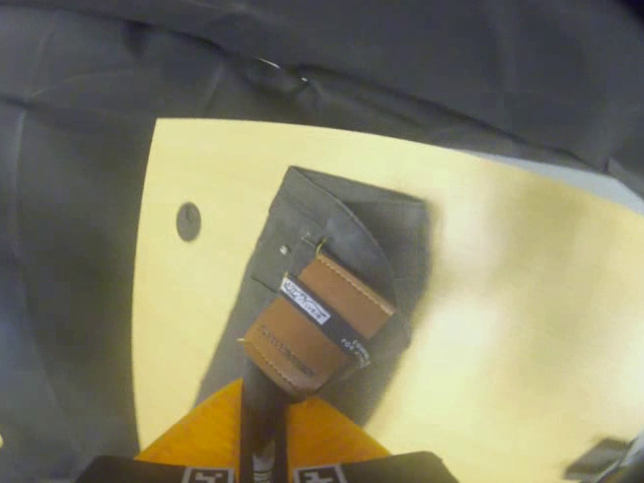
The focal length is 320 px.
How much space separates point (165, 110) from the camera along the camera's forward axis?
1.736 feet

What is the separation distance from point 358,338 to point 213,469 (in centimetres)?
8.0

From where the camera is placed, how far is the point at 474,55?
1.291 feet

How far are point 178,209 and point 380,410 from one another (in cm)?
36.8

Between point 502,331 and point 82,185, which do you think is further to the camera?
point 82,185

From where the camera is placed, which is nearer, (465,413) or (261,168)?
(465,413)

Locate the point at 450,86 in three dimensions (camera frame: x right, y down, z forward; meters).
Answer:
(0.235, -0.298, 0.454)

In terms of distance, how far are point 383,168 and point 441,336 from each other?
152mm

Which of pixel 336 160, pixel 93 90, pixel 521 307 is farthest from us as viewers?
pixel 93 90

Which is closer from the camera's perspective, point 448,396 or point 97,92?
point 448,396

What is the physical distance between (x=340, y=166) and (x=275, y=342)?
0.611 feet

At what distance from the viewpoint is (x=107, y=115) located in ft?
1.436

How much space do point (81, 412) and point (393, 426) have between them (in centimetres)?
77.1

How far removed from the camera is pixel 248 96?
683 millimetres

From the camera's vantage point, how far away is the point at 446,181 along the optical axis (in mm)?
218

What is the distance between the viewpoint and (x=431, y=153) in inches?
8.78

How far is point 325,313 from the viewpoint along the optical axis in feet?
0.416

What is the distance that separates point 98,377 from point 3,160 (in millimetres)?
570

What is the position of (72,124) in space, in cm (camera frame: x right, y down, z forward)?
(-42.4, -24.5, 39.1)

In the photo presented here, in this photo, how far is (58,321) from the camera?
44.9cm

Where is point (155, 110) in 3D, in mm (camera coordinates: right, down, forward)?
(-315, -300, 512)

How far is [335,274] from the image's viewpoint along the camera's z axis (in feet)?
0.425

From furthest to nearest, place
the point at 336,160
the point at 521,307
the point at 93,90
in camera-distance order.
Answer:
the point at 93,90, the point at 336,160, the point at 521,307
